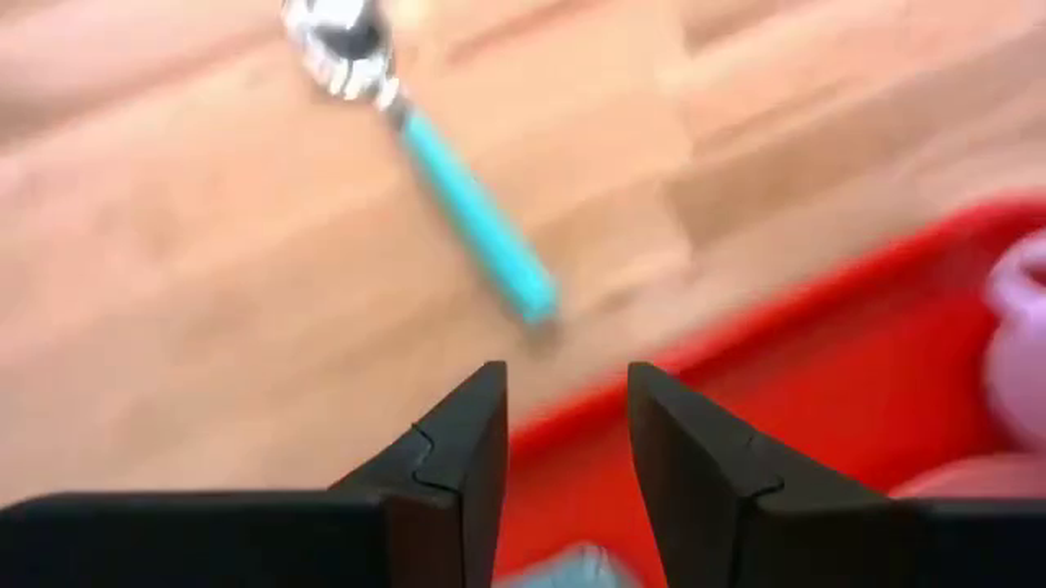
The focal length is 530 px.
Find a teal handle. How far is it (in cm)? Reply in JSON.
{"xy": [507, 255], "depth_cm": 24.9}
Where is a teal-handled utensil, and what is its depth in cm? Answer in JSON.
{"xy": [339, 31], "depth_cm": 25.6}
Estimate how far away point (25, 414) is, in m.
0.242
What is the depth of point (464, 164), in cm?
26.1
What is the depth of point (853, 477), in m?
0.262
